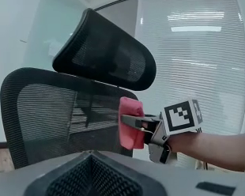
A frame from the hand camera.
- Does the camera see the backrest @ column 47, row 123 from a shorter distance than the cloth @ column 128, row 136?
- yes
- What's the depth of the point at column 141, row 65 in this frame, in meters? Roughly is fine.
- 0.42 m
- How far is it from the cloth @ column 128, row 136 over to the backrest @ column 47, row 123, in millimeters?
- 226 mm
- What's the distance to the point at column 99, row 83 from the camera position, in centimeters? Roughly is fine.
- 42 cm
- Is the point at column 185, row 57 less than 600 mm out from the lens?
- no
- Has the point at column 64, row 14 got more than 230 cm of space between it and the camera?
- no
